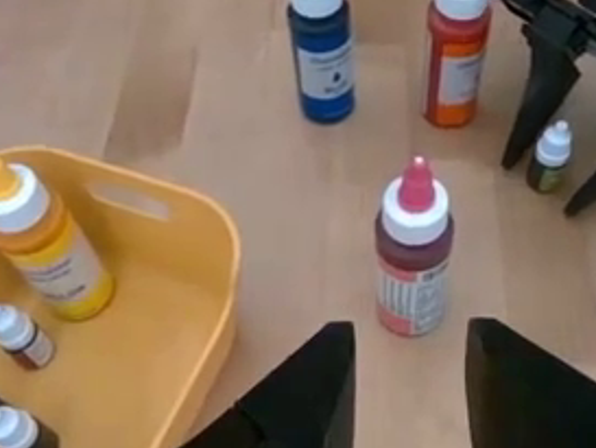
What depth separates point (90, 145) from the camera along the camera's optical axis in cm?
44.9

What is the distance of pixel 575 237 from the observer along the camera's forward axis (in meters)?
0.38

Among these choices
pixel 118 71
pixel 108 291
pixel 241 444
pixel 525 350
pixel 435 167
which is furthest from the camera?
pixel 118 71

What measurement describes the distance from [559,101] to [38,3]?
1.232 ft

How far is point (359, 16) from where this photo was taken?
0.49 m

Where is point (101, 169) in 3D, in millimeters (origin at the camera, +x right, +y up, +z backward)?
(-90, 25, -334)

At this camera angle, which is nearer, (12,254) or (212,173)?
(12,254)

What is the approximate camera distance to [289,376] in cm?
8.4

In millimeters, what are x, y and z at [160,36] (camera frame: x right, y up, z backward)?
(-94, 130, -499)

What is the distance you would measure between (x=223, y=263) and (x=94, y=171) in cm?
7.4

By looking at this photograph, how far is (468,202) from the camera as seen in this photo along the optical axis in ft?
1.31

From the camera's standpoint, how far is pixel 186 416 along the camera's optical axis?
310mm

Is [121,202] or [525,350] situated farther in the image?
[121,202]

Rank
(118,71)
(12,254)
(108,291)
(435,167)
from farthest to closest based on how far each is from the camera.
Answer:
(118,71) > (435,167) > (108,291) > (12,254)

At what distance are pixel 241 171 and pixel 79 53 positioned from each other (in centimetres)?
15.9

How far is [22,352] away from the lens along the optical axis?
1.139 ft

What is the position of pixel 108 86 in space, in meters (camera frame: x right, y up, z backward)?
(-0.124, 0.090, -0.476)

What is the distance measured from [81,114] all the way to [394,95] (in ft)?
0.66

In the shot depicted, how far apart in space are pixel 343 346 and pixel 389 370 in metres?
0.26

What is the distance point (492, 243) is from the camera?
1.254 ft

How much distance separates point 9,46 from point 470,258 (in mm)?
349

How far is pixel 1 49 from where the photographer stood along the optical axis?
50.5 centimetres

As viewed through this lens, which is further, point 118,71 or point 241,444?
point 118,71
